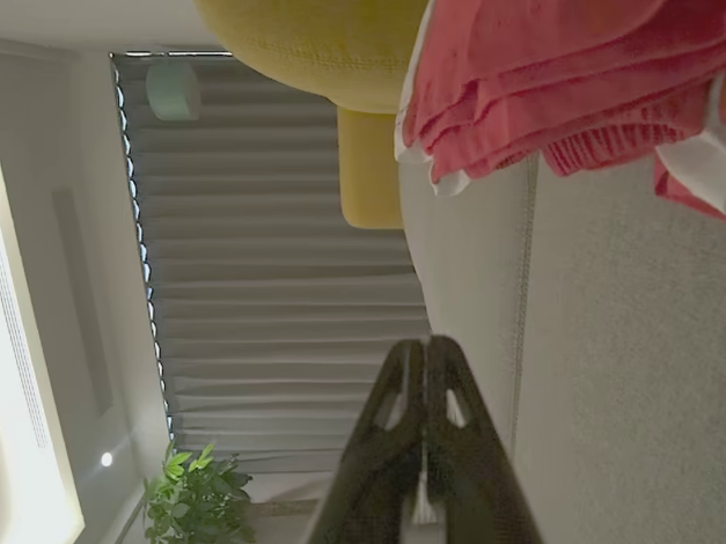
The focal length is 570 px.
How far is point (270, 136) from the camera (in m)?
3.722
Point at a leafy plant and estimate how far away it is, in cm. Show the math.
Position in the image: (195, 509)
Edge pixels: (144, 519), (245, 512)
Span in pixels = sqrt((245 - 144)^2 + (519 - 512)^2) = 101 px
Physical span ≈ 62.8 cm
Depth = focal length * physical span / span in pixels = 570 * 62.8 / 101 = 354.4 cm
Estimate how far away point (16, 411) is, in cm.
294.7
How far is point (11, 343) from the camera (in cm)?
290.5
